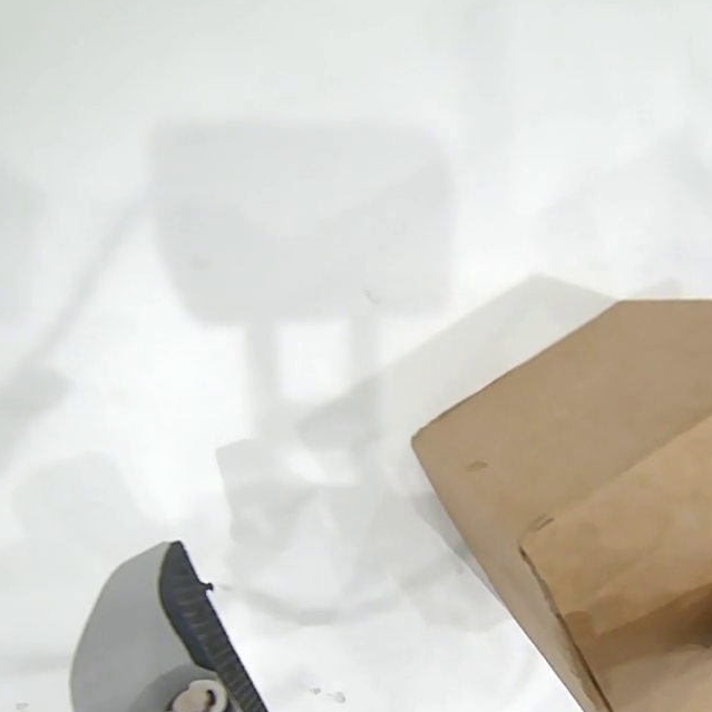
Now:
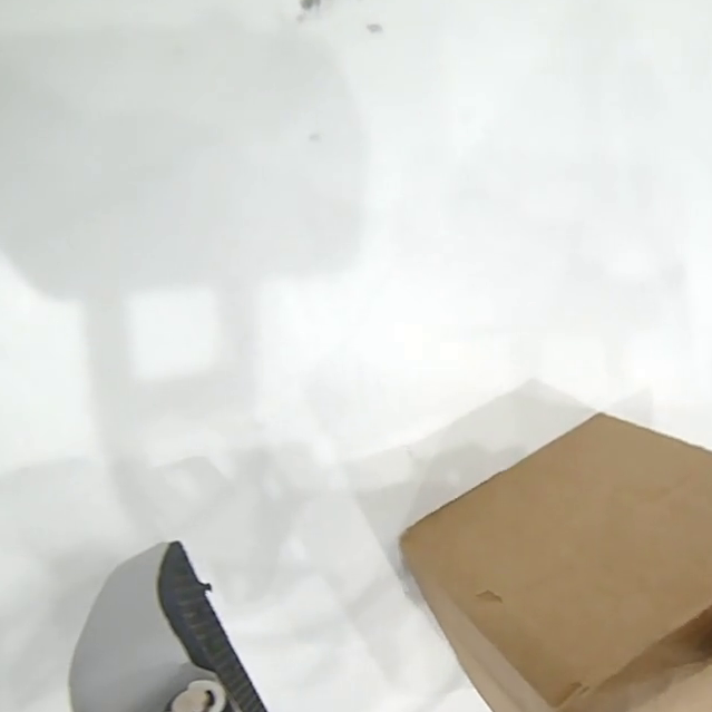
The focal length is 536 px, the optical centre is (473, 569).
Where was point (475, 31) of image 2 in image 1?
out of view
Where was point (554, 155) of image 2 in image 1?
out of view
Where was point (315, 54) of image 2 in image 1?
out of view
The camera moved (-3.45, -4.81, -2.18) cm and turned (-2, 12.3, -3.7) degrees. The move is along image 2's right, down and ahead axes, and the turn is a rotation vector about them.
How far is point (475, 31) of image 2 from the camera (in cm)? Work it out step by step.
Match in image 1: out of view, so can't triangulate
Estimated depth: about 10.9 cm
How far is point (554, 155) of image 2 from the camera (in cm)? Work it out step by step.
Match in image 1: out of view, so can't triangulate
Estimated depth: about 12.9 cm
